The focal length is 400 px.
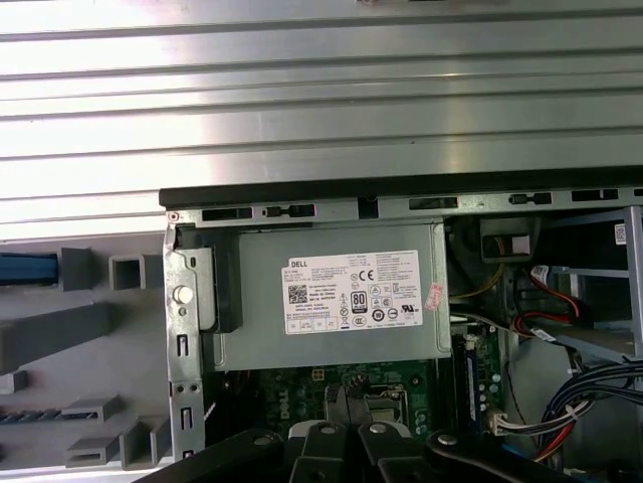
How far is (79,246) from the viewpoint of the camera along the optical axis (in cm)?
37.2

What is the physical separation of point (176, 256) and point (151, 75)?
259 mm

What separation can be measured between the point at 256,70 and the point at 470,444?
373mm

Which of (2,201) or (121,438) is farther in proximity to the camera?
(2,201)

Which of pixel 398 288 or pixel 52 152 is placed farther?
pixel 52 152

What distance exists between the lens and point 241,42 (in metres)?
0.39

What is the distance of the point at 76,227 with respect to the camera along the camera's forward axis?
377mm

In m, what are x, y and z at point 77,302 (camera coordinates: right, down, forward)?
(-0.227, 0.052, 0.366)

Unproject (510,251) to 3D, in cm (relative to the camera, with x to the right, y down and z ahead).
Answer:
(11.0, 0.3, 23.1)

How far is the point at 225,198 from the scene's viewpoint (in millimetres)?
211

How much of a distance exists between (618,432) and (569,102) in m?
0.32

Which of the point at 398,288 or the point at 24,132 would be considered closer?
the point at 398,288

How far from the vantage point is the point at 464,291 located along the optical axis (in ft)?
1.22

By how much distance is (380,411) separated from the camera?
35.5 centimetres

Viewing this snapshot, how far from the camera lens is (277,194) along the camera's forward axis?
0.21m

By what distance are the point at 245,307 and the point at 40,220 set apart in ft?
0.92

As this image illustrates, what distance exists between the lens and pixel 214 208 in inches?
8.40
